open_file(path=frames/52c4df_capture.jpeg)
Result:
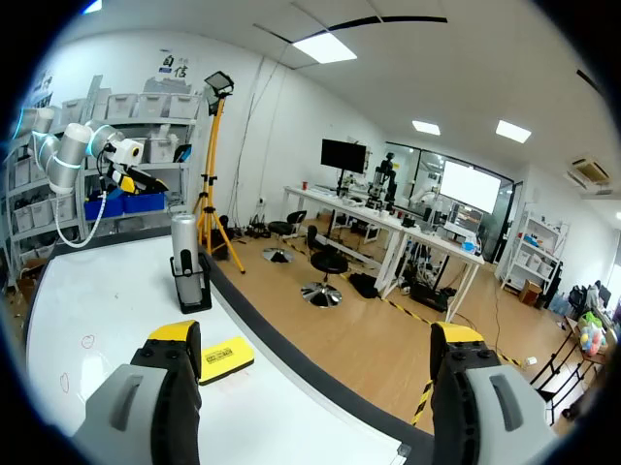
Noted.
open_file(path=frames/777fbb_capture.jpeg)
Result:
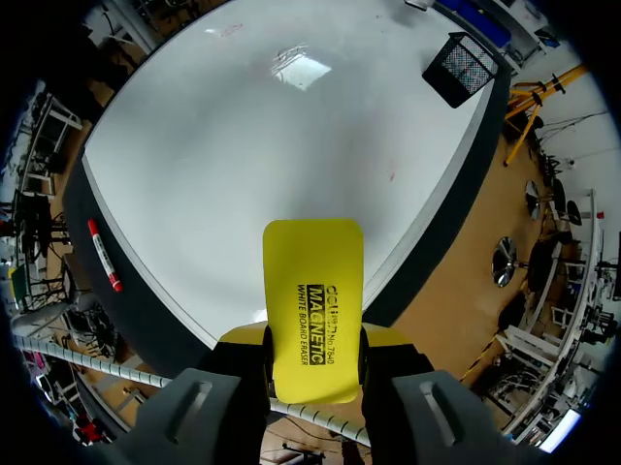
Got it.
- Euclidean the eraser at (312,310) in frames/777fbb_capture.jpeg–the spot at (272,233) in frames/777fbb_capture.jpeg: 0.04 meters
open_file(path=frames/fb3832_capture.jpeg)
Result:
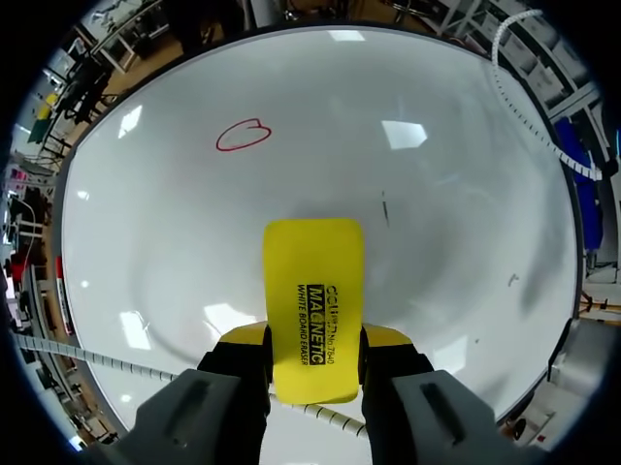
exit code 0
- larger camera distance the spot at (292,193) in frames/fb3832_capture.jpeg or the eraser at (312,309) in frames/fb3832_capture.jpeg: The spot at (292,193) in frames/fb3832_capture.jpeg
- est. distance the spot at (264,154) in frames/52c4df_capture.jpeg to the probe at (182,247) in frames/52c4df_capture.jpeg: 2.77 meters
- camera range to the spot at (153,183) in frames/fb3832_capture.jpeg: 0.13 meters
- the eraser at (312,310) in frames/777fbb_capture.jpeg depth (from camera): 0.09 meters
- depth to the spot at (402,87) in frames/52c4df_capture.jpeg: 2.32 meters
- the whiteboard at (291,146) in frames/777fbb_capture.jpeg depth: 0.20 meters
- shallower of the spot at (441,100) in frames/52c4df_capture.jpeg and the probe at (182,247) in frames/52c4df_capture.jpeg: The probe at (182,247) in frames/52c4df_capture.jpeg
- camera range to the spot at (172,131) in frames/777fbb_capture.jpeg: 0.19 meters
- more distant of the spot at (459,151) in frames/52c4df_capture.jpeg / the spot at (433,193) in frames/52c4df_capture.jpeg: The spot at (459,151) in frames/52c4df_capture.jpeg
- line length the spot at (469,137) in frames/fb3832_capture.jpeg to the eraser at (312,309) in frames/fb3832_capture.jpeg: 0.20 meters
